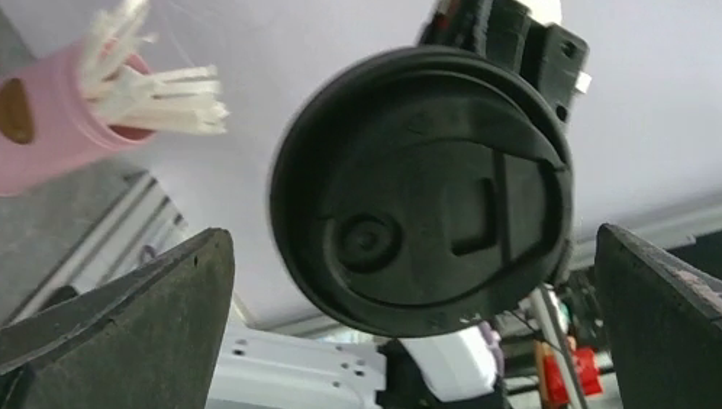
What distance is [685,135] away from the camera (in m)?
0.697

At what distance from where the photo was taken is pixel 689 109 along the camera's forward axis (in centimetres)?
67.8

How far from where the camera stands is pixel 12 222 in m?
0.627

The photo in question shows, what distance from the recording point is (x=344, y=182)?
0.161 m

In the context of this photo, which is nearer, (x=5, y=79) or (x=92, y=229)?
(x=5, y=79)

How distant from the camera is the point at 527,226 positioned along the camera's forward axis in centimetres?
17.7

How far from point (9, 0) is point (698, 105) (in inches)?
30.43

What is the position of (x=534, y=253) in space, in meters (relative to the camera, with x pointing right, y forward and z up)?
(0.051, 0.181, -0.014)

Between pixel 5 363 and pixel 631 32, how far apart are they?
0.685 meters

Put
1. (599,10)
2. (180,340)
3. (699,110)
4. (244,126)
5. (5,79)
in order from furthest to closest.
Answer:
(244,126) → (699,110) → (599,10) → (5,79) → (180,340)

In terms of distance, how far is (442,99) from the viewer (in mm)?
157

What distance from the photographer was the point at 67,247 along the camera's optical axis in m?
0.678

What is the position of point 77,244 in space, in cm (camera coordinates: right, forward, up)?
(-29.6, 69.3, -4.1)

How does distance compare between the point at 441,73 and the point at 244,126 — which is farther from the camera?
the point at 244,126

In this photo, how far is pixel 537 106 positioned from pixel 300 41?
22.35 inches

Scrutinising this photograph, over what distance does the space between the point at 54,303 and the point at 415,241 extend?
22.46 inches

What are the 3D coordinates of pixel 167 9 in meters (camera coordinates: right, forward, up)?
(-0.214, 0.707, 0.218)

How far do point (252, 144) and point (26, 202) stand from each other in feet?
0.821

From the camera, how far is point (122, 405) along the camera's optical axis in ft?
0.326

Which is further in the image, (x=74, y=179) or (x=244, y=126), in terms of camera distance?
(x=244, y=126)

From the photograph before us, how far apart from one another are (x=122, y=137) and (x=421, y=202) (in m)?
0.464

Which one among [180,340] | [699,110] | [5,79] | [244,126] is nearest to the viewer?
[180,340]

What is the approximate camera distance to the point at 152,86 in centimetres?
52.7
